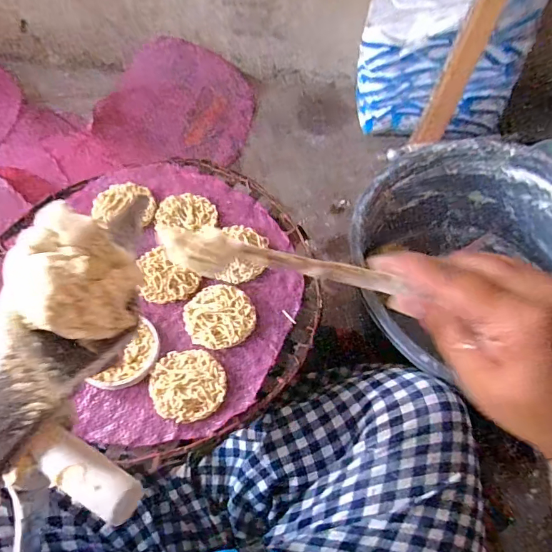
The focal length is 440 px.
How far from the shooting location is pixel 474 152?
716 millimetres

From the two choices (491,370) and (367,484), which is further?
(367,484)

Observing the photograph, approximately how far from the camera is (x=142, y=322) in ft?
1.546

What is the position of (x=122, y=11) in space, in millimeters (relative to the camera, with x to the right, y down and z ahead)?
(-319, -540, 926)

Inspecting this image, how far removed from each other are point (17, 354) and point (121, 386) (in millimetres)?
255

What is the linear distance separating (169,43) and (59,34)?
9.97 inches

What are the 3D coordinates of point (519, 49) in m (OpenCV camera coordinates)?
(0.418, -0.387, 0.823)

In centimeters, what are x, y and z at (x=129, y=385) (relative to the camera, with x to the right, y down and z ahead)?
(-15.2, 11.3, 43.4)

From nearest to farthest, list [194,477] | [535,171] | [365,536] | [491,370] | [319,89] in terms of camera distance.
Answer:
[491,370] → [365,536] → [194,477] → [535,171] → [319,89]

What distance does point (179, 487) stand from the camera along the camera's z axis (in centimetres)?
49.2

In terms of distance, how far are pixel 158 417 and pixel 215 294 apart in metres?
0.148

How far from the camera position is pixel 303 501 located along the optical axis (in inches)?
17.92

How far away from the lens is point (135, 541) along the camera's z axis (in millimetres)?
426

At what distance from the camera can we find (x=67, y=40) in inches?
38.67

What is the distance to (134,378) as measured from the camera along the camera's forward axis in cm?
43.7

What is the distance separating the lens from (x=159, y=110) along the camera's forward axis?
931mm

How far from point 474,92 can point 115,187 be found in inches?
26.85

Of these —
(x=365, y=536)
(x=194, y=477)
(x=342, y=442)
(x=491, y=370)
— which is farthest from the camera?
(x=194, y=477)

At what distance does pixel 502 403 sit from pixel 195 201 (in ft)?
1.441

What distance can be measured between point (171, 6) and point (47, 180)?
1.407ft

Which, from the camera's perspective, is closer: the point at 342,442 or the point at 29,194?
the point at 342,442

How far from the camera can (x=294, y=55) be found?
969mm

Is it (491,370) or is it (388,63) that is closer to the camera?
(491,370)
